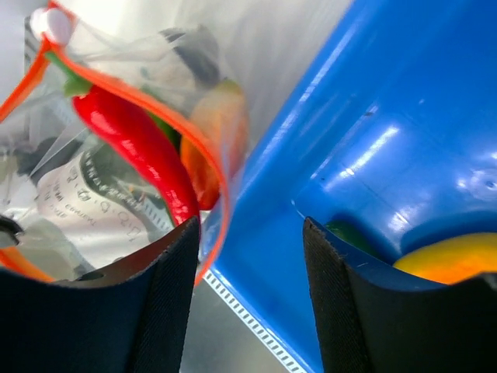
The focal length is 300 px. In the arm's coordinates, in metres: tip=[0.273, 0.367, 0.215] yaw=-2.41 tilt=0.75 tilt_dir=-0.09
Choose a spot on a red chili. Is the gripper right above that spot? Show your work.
Red chili: at (140, 151)
Where the gripper would land: (344, 142)
Error right in the picture: about -0.062 m
Error up in the picture: about 0.026 m (as if seen from straight overhead; perspective puts the point's pixel below the landing spot)
Picture right, in the arm's axes = (cos(yaw), sin(yaw)) = (cos(-2.41), sin(-2.41)) = (-0.744, -0.668)
Picture up, in the arm's axes = (-sin(yaw), cos(yaw)) = (0.668, -0.744)
Move = error right * picture right + error up * picture up = -0.062 * (-0.744, -0.668) + 0.026 * (0.668, -0.744) = (0.063, 0.022) m
New position = tip + move = (0.273, 0.367) + (0.063, 0.022) = (0.336, 0.389) m
Length of the move = sqrt(0.063^2 + 0.022^2) = 0.067 m
Lined up (within 0.02 m)? 0.067 >= 0.02, so no
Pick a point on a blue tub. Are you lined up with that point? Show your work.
Blue tub: at (373, 117)
Where the gripper would land: (344, 142)
Error right in the picture: about 0.025 m
Error up in the picture: about 0.026 m
Picture right, in the arm's axes = (cos(yaw), sin(yaw)) = (cos(-2.41), sin(-2.41)) = (-0.744, -0.668)
Picture up, in the arm's axes = (-sin(yaw), cos(yaw)) = (0.668, -0.744)
Move = error right * picture right + error up * picture up = 0.025 * (-0.744, -0.668) + 0.026 * (0.668, -0.744) = (-0.001, -0.036) m
New position = tip + move = (0.273, 0.367) + (-0.001, -0.036) = (0.272, 0.331) m
Length of the move = sqrt((-0.001)^2 + (-0.036)^2) = 0.036 m
Lined up (within 0.02 m)? 0.036 >= 0.02, so no
